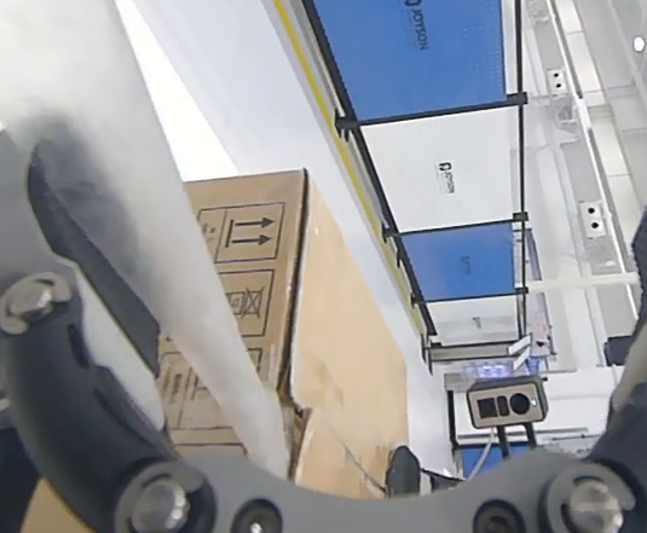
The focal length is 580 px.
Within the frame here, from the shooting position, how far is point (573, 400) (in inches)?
239.01

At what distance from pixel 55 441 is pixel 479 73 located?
3139mm

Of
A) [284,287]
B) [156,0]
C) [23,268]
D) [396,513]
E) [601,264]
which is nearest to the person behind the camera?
[396,513]

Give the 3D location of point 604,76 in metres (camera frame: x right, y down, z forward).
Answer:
(3.717, -2.435, 7.041)

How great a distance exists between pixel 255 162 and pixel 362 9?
101.5cm

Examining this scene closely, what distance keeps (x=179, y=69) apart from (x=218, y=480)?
179.0 cm

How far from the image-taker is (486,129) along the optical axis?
10.913 ft

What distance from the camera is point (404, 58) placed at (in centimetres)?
287.3

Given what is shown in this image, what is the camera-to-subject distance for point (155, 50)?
1.543ft

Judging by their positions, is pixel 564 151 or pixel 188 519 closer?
pixel 188 519

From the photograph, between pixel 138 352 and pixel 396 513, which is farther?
pixel 138 352

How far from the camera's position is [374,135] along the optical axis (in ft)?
11.361

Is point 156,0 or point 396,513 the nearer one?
point 396,513

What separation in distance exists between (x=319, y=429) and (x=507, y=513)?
0.735 ft

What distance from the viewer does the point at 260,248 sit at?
287 millimetres

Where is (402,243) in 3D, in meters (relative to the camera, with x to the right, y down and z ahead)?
(0.618, -0.174, 4.597)

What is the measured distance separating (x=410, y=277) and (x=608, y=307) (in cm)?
303.3

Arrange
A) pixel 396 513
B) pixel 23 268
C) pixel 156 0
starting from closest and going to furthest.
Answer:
pixel 396 513 → pixel 23 268 → pixel 156 0

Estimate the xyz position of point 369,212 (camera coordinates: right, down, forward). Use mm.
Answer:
(323, -373, 4081)

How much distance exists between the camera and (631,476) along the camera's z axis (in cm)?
6.8

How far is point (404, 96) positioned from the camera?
10.254 feet

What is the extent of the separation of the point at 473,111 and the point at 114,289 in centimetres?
333.1

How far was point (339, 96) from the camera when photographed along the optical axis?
10.402ft
